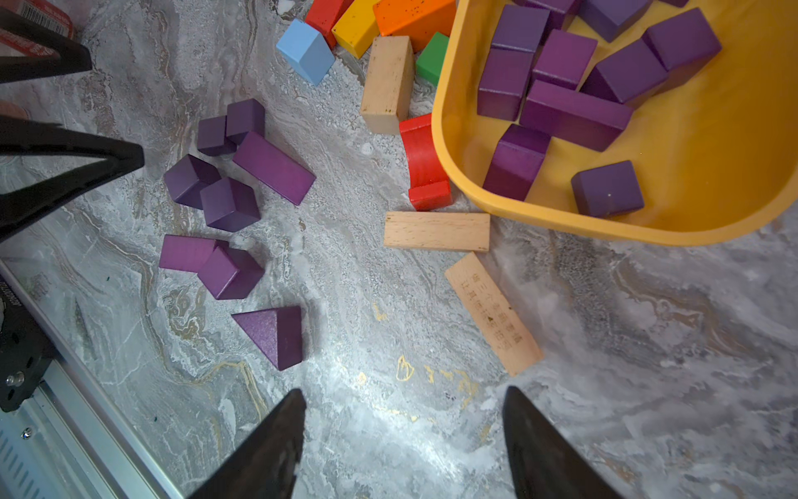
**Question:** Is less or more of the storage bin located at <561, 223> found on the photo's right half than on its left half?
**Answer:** More.

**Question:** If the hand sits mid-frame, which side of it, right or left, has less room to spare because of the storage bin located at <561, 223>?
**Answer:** Right.

